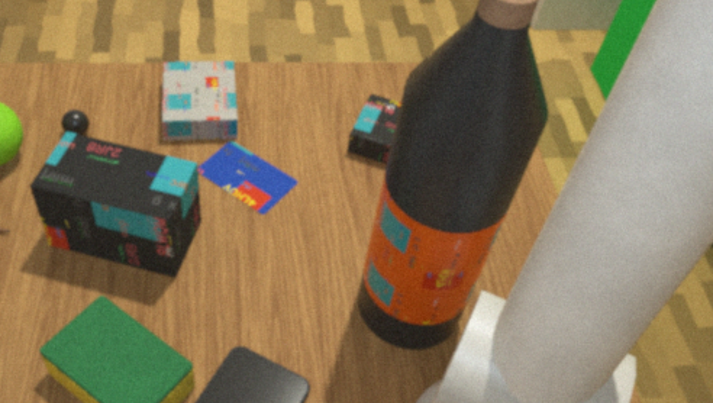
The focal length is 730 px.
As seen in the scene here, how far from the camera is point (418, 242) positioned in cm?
50.0

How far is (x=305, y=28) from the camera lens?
1918 mm

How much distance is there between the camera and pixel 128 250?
1.965 ft

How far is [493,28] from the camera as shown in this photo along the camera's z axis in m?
0.40

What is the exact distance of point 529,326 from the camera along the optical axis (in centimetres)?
38.2

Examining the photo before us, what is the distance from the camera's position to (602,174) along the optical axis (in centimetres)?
31.2

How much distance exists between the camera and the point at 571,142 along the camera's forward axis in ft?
5.74

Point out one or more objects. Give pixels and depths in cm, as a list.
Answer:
- box [199,100]: 72.2 cm
- sponge [119,368]: 51.8 cm

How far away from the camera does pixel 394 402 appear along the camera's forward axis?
1.870 ft
